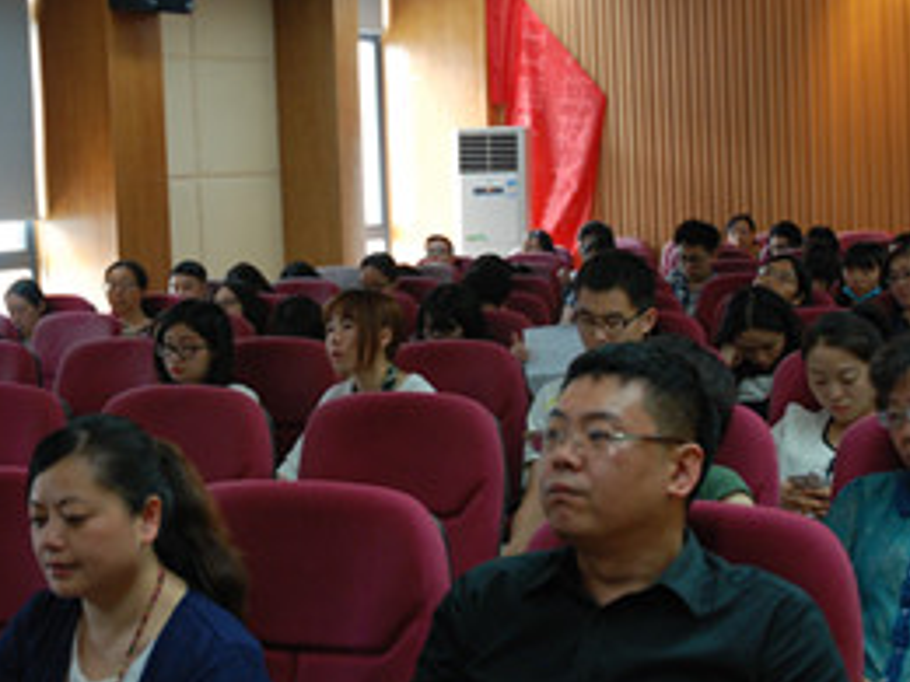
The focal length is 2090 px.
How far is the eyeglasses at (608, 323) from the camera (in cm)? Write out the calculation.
Edge pixels: (573, 317), (642, 321)
Actual size ≈ 16.3 cm
Size in the image = √((642 - 573)² + (321 - 317)²) = 69 px
Distance from the camera = focal length × actual size / size in the image = 2090 × 16.3 / 69 = 493.7 cm
